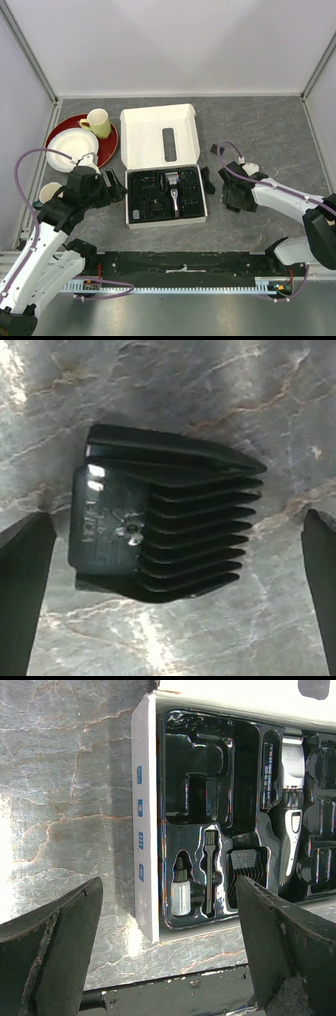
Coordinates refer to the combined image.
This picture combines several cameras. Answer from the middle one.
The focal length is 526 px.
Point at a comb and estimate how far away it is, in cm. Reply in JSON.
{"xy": [161, 517], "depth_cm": 14.0}
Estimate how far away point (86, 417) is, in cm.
13.9
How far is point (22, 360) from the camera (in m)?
0.132
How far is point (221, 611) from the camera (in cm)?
16.9
